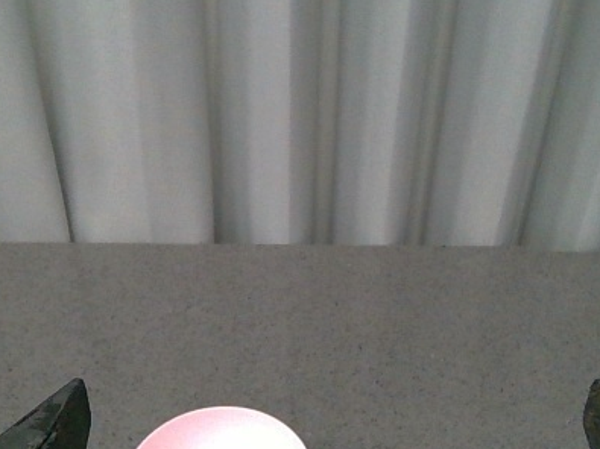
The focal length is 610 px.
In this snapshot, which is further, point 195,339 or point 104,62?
point 104,62

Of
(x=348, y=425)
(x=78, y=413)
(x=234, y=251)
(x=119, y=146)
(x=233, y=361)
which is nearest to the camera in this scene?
(x=78, y=413)

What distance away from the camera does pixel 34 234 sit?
2.392 ft

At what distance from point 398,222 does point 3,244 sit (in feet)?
1.598

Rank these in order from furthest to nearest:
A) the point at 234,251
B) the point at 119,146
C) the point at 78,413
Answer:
the point at 234,251 > the point at 119,146 > the point at 78,413

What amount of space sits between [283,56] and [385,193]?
0.665ft

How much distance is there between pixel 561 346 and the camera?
0.579 metres

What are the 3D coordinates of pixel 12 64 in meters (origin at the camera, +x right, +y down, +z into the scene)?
(-0.298, -0.166, 0.624)

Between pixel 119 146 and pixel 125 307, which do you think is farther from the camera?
pixel 119 146

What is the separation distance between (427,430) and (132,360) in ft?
0.874

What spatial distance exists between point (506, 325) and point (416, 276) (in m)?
0.115

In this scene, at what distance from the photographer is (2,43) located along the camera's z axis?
23.98 inches

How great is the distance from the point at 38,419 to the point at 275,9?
1.947 ft

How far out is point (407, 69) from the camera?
0.664 meters

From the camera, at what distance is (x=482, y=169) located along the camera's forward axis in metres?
0.730

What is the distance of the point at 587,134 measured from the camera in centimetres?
71.9

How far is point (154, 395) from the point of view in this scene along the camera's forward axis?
50.6 centimetres

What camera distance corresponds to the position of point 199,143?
0.694 m

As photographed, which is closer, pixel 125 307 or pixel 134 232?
pixel 125 307

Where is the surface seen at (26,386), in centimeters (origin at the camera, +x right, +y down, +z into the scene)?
(-23.8, 14.1, 50.9)

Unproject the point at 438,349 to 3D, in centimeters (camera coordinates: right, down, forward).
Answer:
(13.0, 11.8, 56.9)

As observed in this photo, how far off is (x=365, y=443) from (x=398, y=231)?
13.99 inches

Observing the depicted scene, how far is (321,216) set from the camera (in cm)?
76.9
